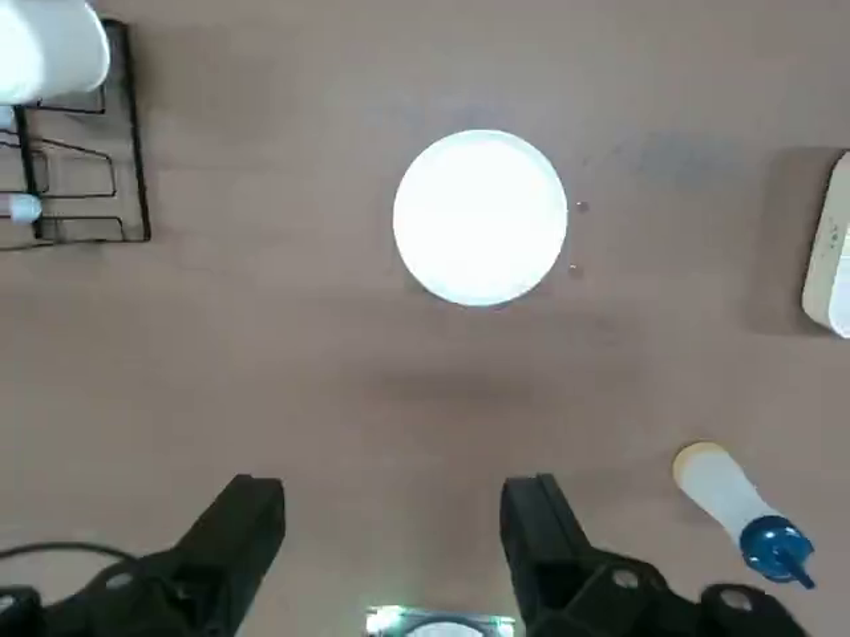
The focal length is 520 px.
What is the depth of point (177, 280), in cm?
60.0
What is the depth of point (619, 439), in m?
0.619
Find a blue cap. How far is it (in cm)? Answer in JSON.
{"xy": [777, 550], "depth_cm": 45.7}
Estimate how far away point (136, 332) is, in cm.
61.7
